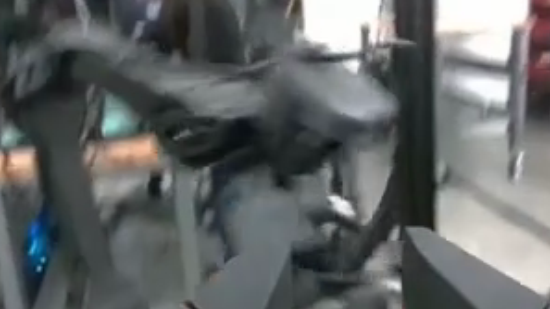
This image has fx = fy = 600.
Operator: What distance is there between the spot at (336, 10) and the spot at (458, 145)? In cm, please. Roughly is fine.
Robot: roughly 140cm
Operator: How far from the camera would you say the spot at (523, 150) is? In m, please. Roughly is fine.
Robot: The spot at (523, 150) sits about 4.11m away.
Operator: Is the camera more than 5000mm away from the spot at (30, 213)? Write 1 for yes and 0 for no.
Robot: 0
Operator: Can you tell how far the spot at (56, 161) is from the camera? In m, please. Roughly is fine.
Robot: Roughly 0.59m from the viewpoint.
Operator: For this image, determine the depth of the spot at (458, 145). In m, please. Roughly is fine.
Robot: I'd say 4.37m.
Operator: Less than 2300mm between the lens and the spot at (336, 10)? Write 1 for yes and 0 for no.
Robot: 0
